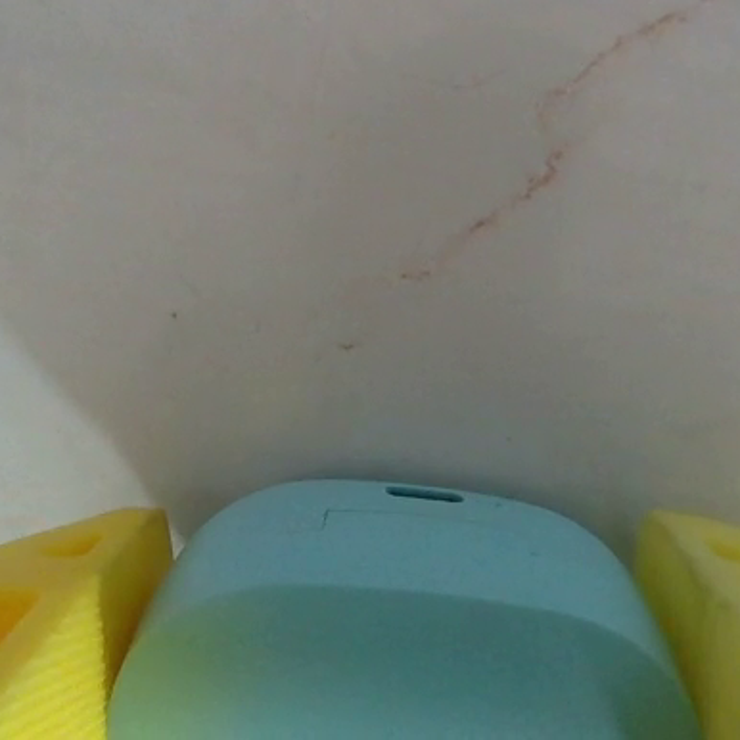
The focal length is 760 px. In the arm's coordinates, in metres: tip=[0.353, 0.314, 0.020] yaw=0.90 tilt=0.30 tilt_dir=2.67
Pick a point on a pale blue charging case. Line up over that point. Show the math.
Pale blue charging case: pixel (399, 625)
Where the gripper would land: (405, 549)
Error right in the picture: about 0.001 m
Error up in the picture: about 0.006 m (measured in the arm's xy plane; from this camera angle, the point appears below the landing spot)
Picture right, in the arm's axes = (cos(yaw), sin(yaw)) = (cos(0.90), sin(0.90)) = (0.622, 0.783)
Picture up, in the arm's axes = (-sin(yaw), cos(yaw)) = (-0.783, 0.622)
Move = error right * picture right + error up * picture up = 0.001 * (0.622, 0.783) + 0.006 * (-0.783, 0.622) = (-0.004, 0.005) m
Target = tip + move = (0.353, 0.314) + (-0.004, 0.005) = (0.349, 0.319) m
Distance to move = sqrt((-0.004)^2 + 0.005^2) = 0.006 m
Already lined up (within 0.02 m)? 0.006 < 0.02, so yes
